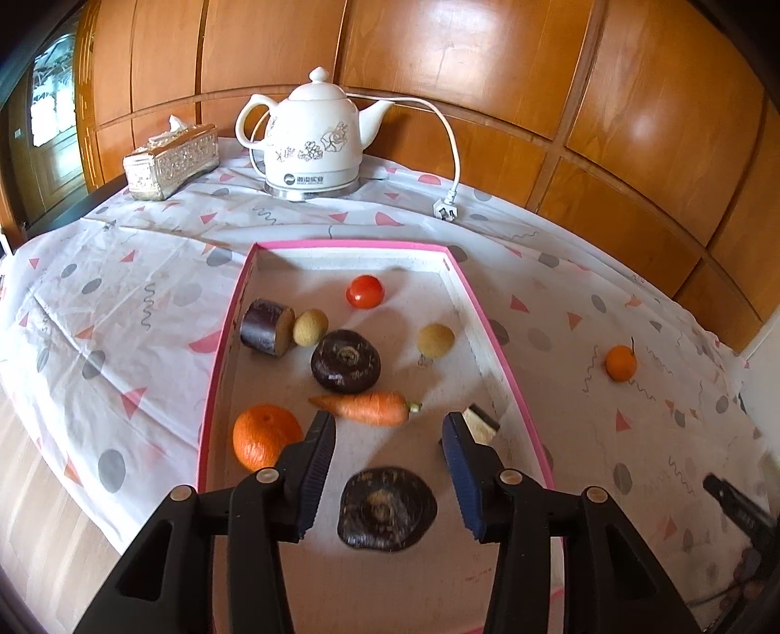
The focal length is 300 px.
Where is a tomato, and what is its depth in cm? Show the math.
Pixel: (364, 291)
Endpoints: (346, 292), (384, 292)
Size in pixels = 384 - 346 = 38 px
Actual size ≈ 3.0 cm
Distance from the camera = focal length × actual size / size in pixels = 300 × 3.0 / 38 = 23.7 cm
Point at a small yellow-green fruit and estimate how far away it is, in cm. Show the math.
Pixel: (434, 340)
Endpoints: (419, 350), (451, 329)
Size in pixels = √((451 - 419)² + (350 - 329)²) = 38 px
Actual size ≈ 2.7 cm
Distance from the camera = focal length × actual size / size in pixels = 300 × 2.7 / 38 = 21.3 cm
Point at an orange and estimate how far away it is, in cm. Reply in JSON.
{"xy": [266, 427], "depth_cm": 13.1}
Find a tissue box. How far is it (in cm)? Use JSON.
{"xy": [174, 157], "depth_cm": 33.3}
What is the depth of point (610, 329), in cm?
31.0
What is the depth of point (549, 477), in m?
0.141
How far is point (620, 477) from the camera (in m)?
0.177
